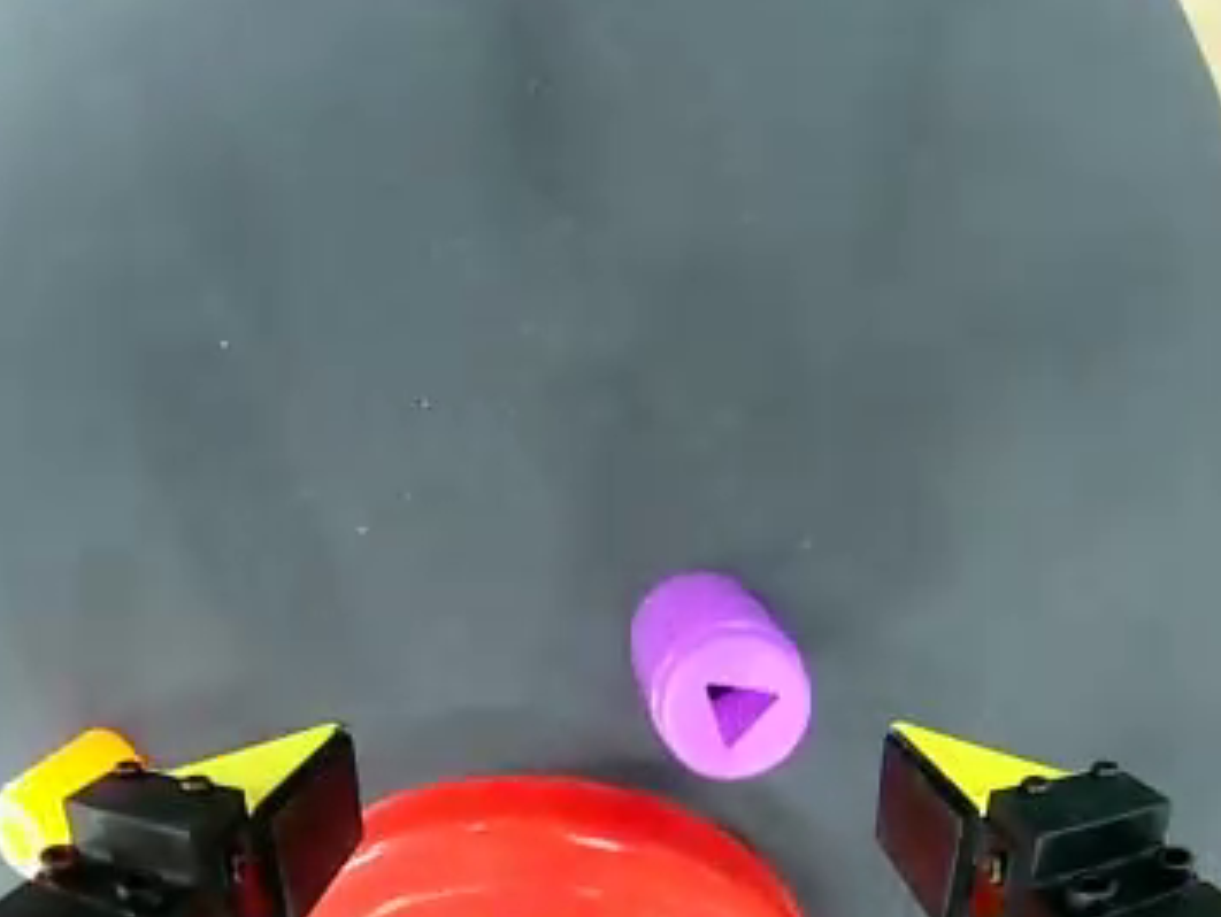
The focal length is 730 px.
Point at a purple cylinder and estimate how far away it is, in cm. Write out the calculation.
Position in the image: (722, 670)
Edge pixels: (650, 708), (789, 638)
Size in the image = sqrt((789 - 650)**2 + (708 - 638)**2) = 156 px
True size ~ 2.9 cm
Depth = focal length * true size / size in the image = 730 * 2.9 / 156 = 13.6 cm
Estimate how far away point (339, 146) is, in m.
0.176
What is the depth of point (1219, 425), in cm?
18.8
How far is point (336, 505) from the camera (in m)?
0.178
